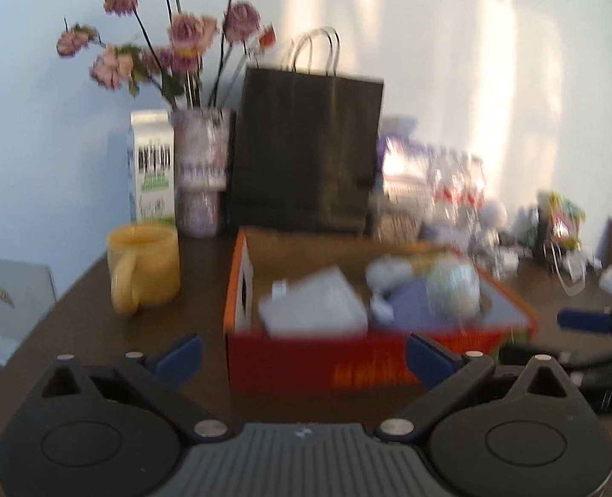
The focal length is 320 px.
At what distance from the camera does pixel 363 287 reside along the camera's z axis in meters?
0.461

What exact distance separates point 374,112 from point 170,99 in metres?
0.364

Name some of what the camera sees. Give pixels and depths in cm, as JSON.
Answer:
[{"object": "brown table", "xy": [171, 326], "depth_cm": 32.6}, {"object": "white flat packet", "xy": [313, 307], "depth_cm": 27.6}, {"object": "yellow mug", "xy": [144, 267], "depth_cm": 33.1}, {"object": "box", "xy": [349, 365], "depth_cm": 24.8}]

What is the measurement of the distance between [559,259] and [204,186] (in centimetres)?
89.1

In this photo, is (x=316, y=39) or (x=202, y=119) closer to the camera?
(x=202, y=119)

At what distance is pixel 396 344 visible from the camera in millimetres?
243

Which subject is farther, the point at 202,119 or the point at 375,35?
the point at 375,35

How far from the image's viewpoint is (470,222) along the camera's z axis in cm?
71.0

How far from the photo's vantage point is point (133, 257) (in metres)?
0.317

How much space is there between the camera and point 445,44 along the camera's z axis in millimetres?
582

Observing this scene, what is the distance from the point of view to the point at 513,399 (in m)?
0.060

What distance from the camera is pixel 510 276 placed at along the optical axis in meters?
0.578

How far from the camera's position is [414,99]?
0.630 metres

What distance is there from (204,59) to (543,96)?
886mm

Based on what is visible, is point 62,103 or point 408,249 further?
point 62,103

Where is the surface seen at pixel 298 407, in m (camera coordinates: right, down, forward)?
(-0.006, 0.135, 0.247)

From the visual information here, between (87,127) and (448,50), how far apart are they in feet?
2.823

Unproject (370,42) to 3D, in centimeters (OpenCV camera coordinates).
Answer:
(14.1, -44.7, 57.5)
